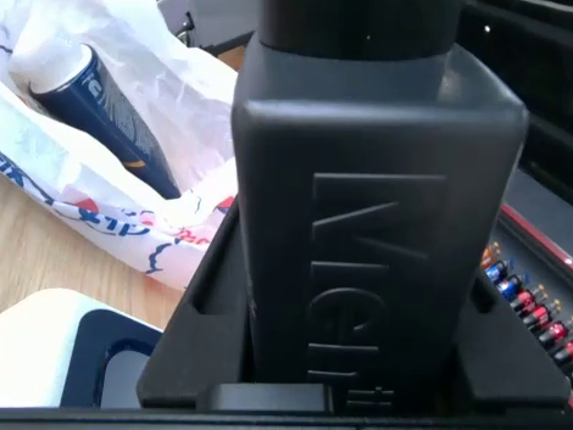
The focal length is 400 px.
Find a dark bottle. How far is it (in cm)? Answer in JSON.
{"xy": [373, 115], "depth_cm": 4.9}
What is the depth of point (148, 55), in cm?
40.4
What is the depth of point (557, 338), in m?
1.680
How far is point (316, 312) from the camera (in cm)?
6.7
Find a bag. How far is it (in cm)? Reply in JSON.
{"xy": [154, 230], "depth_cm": 25.2}
